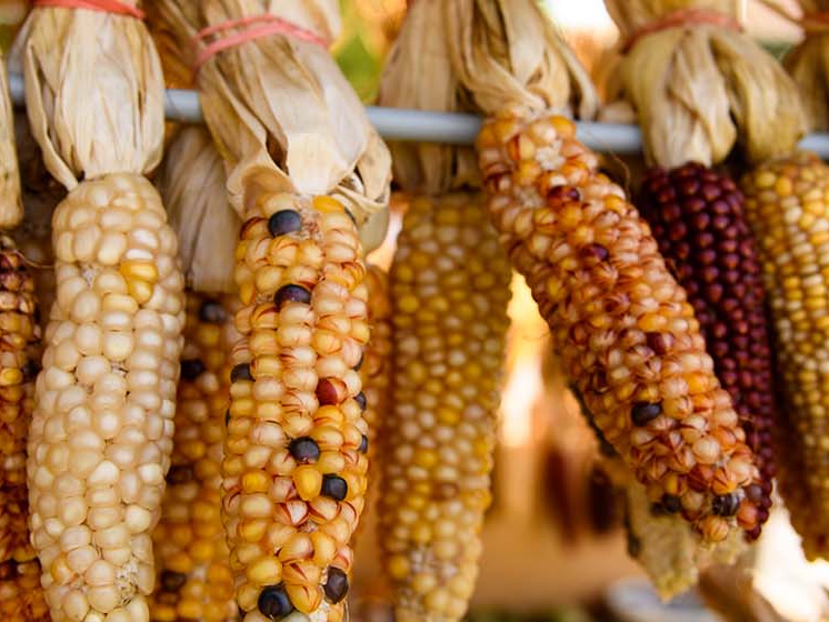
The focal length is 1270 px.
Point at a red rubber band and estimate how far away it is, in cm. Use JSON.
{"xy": [248, 34], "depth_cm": 44.0}
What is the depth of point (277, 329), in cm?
37.4
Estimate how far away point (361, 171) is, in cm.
43.0
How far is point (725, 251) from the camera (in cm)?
46.9
